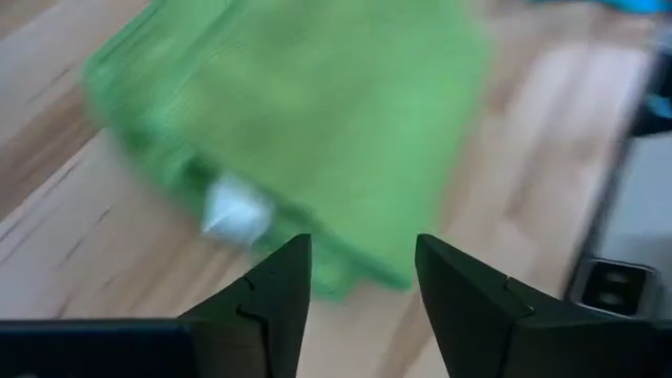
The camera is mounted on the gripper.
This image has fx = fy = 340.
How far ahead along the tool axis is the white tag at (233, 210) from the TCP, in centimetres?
4.9cm
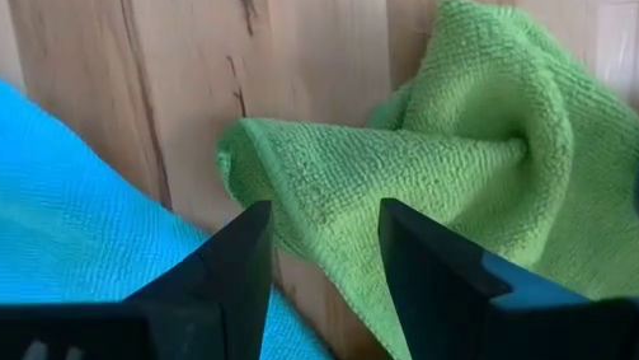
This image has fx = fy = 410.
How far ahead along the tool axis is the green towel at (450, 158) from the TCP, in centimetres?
2.7cm
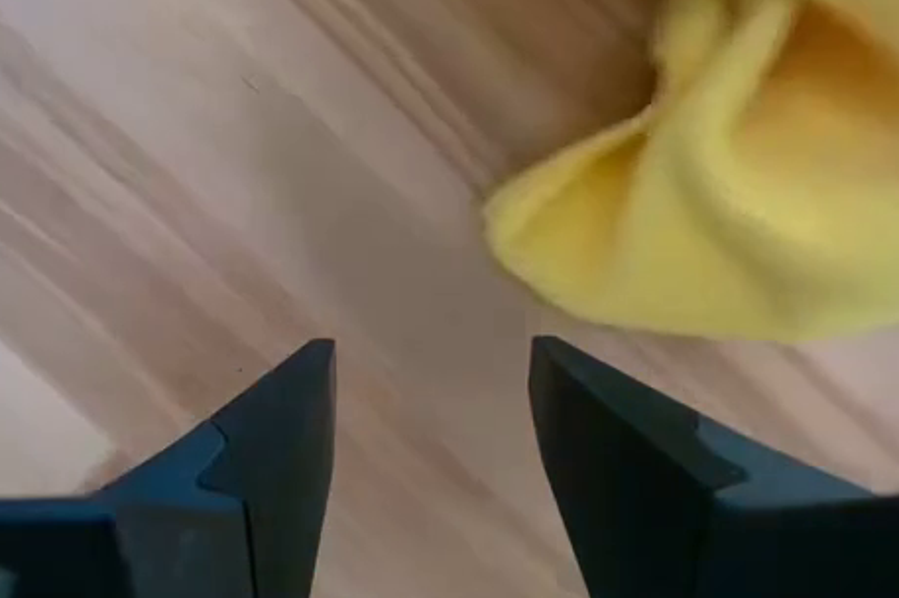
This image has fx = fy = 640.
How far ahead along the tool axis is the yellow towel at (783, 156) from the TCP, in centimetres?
2.7cm
